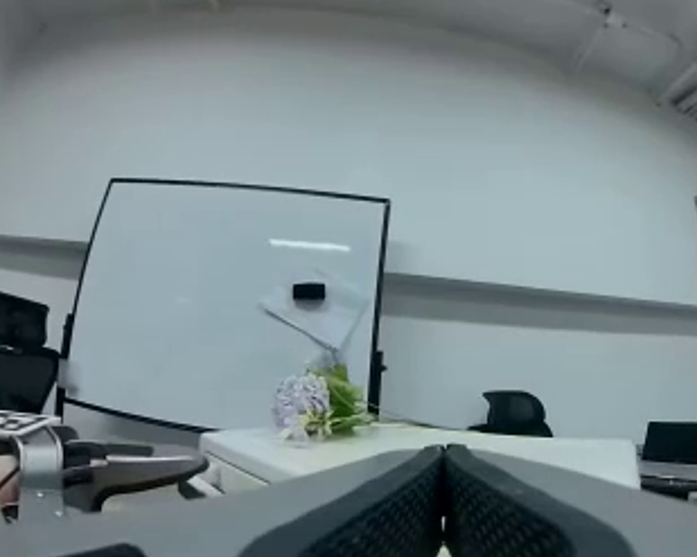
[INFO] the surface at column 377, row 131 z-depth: 1.52 m
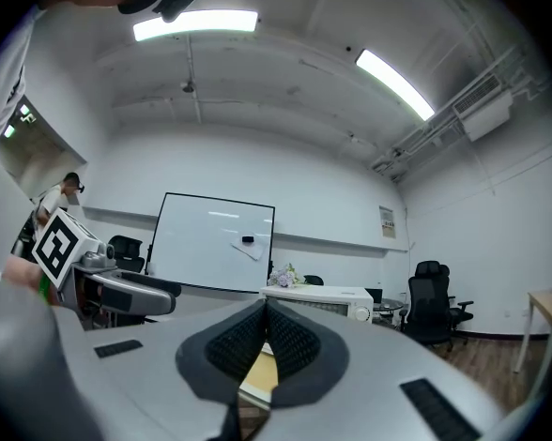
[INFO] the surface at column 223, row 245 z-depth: 1.25 m
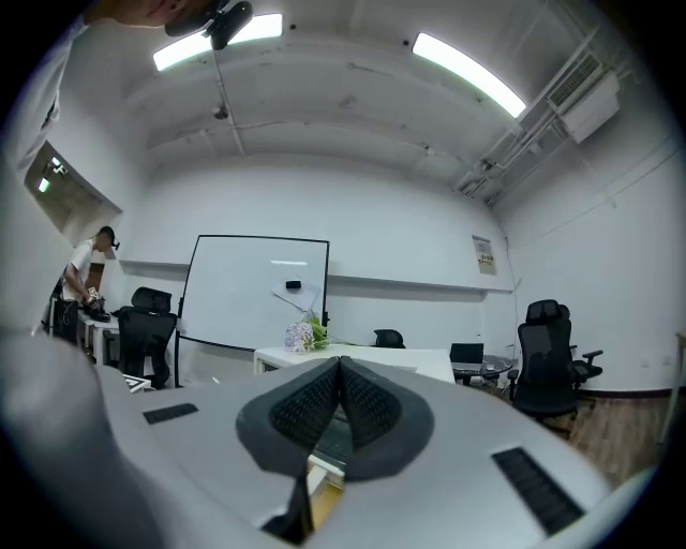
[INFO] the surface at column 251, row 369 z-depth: 1.17 m
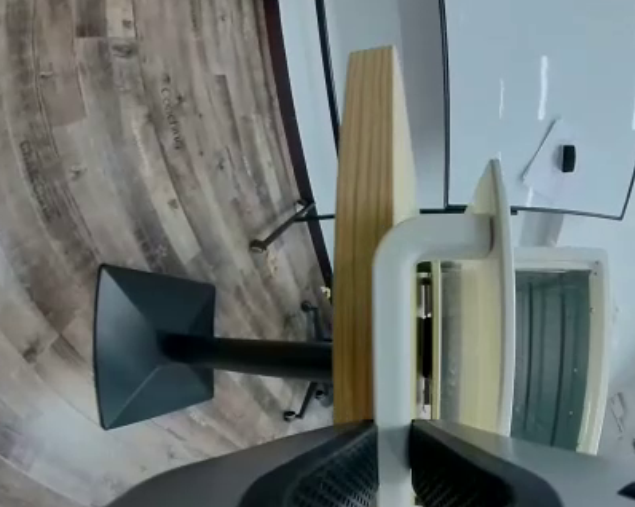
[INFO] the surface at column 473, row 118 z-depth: 0.74 m
